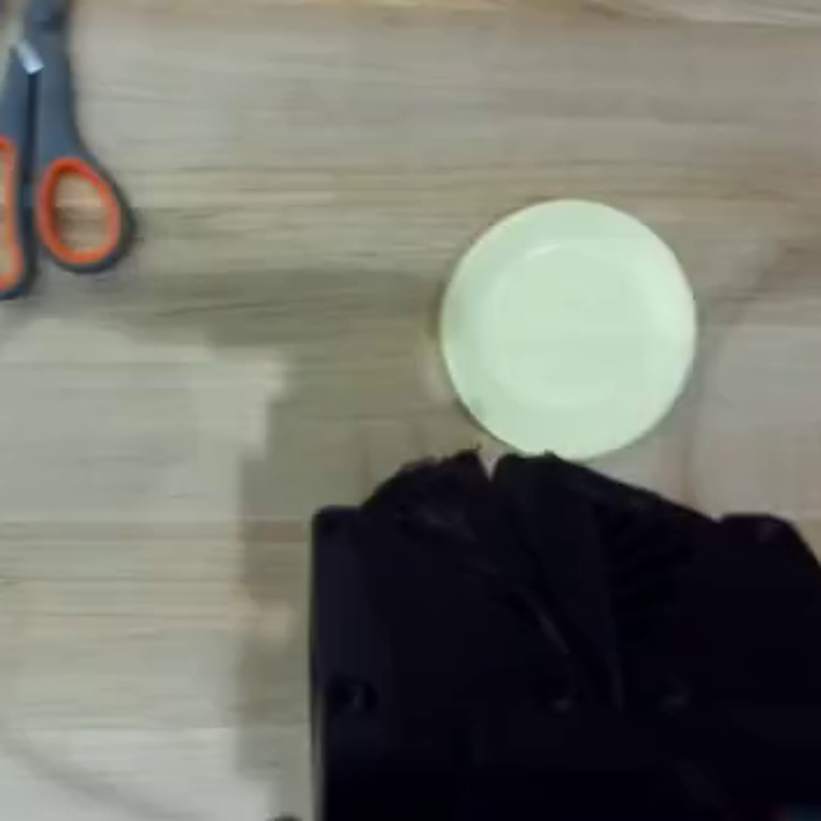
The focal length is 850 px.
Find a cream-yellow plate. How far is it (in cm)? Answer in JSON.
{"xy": [570, 329], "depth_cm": 38.2}
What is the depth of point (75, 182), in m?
0.369
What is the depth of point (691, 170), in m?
0.387
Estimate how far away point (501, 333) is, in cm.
38.0
